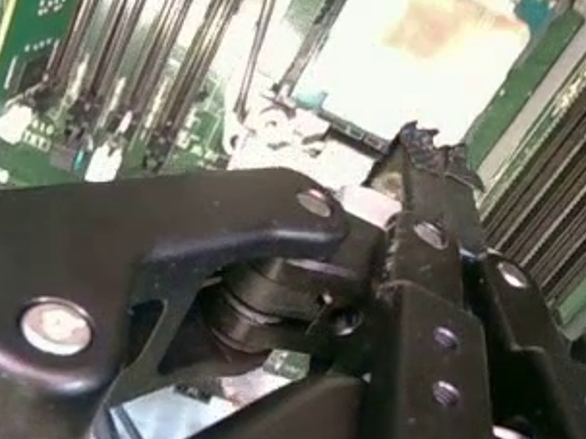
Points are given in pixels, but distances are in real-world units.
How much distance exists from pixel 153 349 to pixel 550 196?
0.144 metres

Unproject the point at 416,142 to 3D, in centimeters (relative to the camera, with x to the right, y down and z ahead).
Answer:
(2.6, -1.6, 15.7)

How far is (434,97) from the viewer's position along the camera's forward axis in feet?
0.623

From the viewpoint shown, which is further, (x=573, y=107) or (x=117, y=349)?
(x=573, y=107)

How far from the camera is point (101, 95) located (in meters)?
0.202

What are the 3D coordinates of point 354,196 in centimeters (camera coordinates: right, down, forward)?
(1.1, -0.4, 13.9)

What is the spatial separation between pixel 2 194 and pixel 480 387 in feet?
0.185

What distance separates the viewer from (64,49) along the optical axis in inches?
7.65

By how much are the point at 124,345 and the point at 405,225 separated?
0.199 feet

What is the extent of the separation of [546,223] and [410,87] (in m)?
0.061

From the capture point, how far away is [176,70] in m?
0.199

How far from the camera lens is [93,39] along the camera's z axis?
7.66 inches

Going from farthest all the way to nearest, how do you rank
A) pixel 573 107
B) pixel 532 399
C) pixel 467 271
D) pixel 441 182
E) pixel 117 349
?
pixel 573 107, pixel 441 182, pixel 467 271, pixel 532 399, pixel 117 349

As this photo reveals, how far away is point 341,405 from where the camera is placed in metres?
0.082

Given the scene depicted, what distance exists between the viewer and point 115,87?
20.2 cm

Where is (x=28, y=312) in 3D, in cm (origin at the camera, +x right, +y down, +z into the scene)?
(-2.4, 0.8, 7.2)

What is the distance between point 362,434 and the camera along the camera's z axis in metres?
0.077

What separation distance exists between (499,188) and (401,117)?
3.9cm

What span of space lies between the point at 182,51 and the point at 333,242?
0.102m

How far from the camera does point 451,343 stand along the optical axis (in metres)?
0.092

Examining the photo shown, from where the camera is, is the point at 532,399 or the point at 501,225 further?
the point at 501,225

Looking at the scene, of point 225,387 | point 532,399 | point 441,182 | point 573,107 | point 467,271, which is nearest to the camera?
point 532,399

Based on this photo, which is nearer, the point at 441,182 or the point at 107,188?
the point at 107,188
